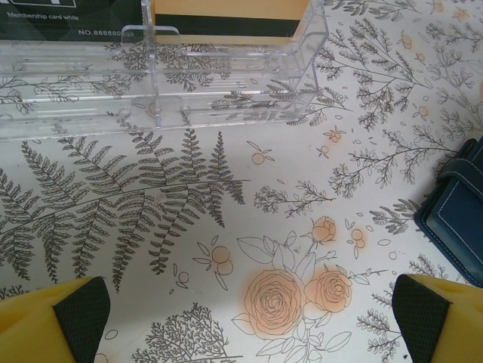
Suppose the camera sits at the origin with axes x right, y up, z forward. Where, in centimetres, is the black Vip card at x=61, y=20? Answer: (-9.0, 7.9, 14.3)
